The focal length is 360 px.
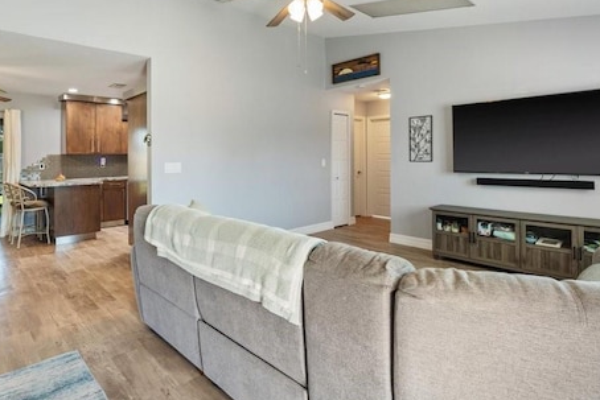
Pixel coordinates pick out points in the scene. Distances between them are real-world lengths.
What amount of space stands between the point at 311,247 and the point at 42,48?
3.72 metres

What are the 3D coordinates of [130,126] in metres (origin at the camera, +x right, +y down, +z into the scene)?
(-2.66, -1.15, 5.18)

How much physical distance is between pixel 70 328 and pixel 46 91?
5062mm

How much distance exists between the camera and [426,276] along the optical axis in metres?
1.20

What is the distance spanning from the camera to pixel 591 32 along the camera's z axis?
401cm

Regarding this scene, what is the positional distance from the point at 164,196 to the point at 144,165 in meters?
0.91

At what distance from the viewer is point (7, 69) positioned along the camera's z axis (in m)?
4.10

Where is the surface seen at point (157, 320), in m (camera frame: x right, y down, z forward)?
(-0.98, 0.81, 2.38)

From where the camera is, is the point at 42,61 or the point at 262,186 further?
the point at 262,186

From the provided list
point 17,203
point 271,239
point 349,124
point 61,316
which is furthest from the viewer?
point 349,124

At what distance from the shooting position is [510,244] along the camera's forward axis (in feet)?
14.4

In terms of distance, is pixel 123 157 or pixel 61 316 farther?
pixel 123 157

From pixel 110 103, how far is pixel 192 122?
3.45 m

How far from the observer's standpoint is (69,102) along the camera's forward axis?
6.03m

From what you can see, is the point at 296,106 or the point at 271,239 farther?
the point at 296,106

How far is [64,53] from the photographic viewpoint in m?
3.48

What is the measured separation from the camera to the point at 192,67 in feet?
14.0

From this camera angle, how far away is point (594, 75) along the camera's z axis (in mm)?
4065

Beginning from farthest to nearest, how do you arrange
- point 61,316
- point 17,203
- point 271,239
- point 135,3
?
point 17,203
point 135,3
point 61,316
point 271,239

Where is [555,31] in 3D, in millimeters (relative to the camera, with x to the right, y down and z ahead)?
(2748, -1874, 4170)

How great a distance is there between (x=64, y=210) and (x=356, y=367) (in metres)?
5.30

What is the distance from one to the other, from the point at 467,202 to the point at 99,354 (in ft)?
14.6

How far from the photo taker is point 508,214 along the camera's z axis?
4.41m
